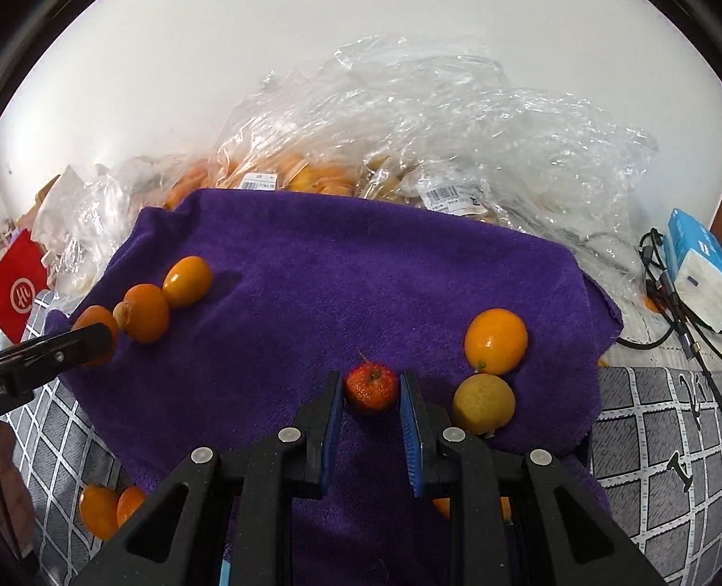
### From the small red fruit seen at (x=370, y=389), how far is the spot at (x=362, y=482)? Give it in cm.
About 4.2 centimetres, straight-line.

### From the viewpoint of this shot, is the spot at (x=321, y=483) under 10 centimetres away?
yes

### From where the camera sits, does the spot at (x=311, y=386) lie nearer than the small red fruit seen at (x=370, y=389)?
no

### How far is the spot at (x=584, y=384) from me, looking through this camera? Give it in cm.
The camera is 9.1 centimetres from the spot at (x=584, y=384).

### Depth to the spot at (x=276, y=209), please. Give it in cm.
I'd say 21.9 centimetres.

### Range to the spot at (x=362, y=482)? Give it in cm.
Close to 10.2 centimetres.

